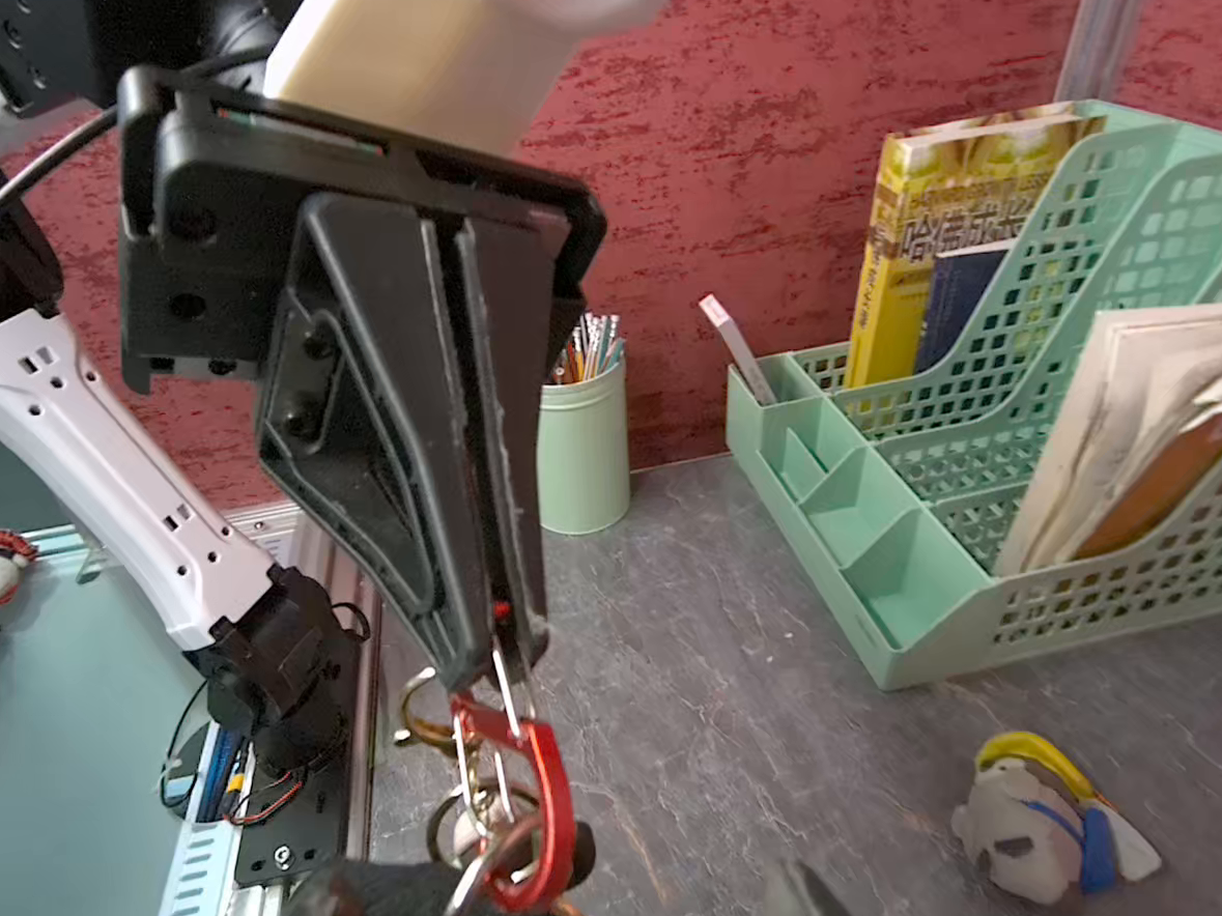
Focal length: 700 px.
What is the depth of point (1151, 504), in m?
0.448
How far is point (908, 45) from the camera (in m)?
0.609
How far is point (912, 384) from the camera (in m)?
0.665
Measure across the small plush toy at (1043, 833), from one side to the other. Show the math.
True size ≈ 8.4 cm
Edges: (993, 883), (1092, 787)
Size in the image = √((1092 − 993)² + (883 − 787)²) = 138 px
